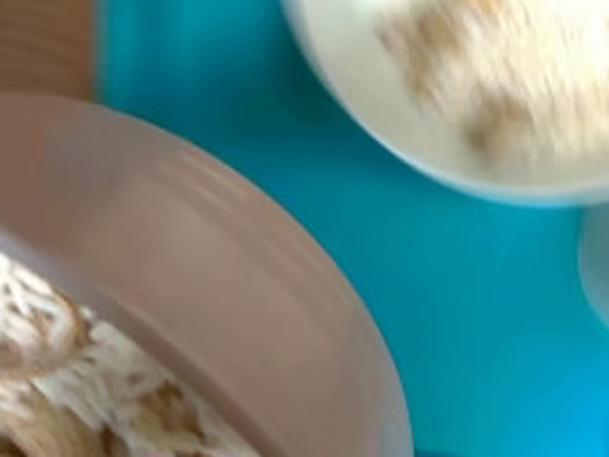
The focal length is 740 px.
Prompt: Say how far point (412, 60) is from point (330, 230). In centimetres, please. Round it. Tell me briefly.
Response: Somewhere around 6 cm.

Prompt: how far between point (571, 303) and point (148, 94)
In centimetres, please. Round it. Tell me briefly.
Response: Roughly 14 cm in a straight line.

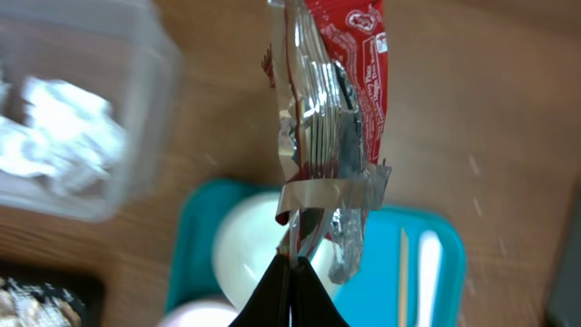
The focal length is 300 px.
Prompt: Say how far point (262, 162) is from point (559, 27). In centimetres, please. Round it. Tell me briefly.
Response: Somewhere around 36 cm.

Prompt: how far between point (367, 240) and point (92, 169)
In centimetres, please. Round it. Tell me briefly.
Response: Roughly 31 cm in a straight line.

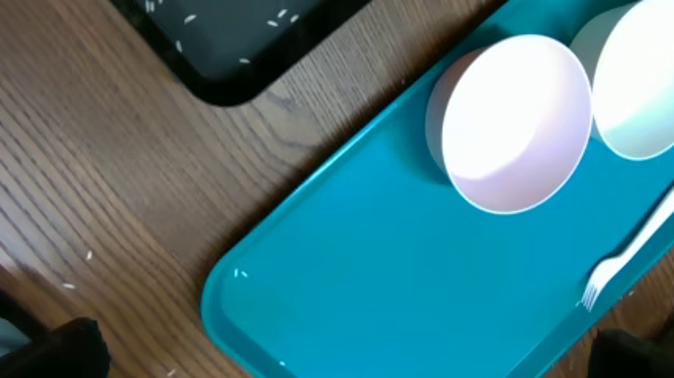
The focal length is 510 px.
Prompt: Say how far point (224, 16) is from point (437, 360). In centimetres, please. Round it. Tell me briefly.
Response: Somewhere around 32 cm.

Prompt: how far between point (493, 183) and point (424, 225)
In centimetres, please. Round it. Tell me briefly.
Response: Roughly 6 cm in a straight line.

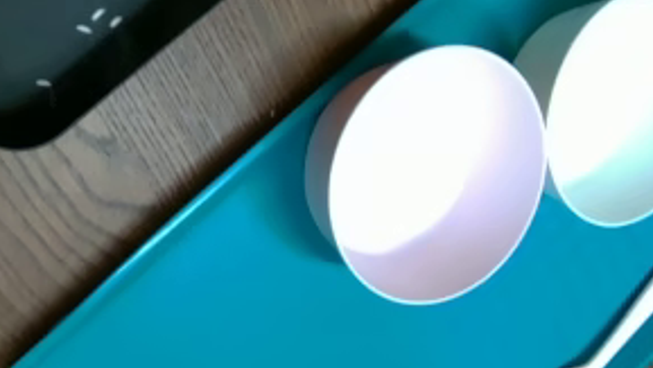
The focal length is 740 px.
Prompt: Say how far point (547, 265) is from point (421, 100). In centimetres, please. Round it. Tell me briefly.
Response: Somewhere around 16 cm.

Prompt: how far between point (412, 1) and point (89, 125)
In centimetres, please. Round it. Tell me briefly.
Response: Roughly 17 cm in a straight line.

